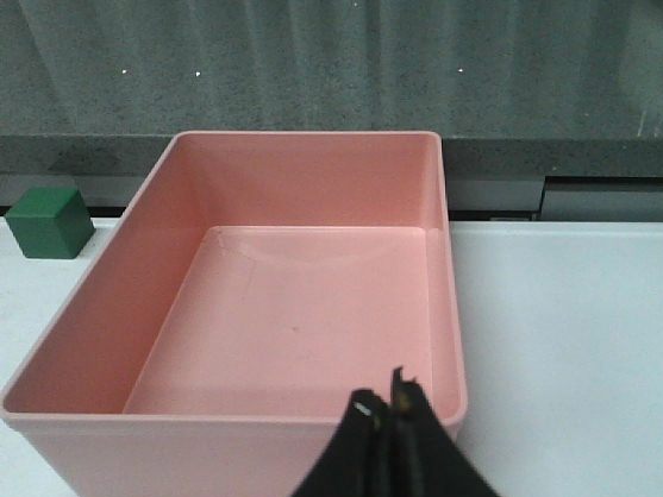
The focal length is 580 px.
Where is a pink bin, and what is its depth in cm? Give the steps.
Location: (225, 458)
Edges: (53, 320), (459, 322)
Span in the image = sqrt((459 - 53)^2 + (322 - 320)^2) = 406 px
True span: about 23.6 cm
Distance from the camera = focal length * true span / span in the image = 580 * 23.6 / 406 = 33.7 cm
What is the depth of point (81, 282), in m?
0.371
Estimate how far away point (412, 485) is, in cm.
7.9
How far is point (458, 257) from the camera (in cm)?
54.9
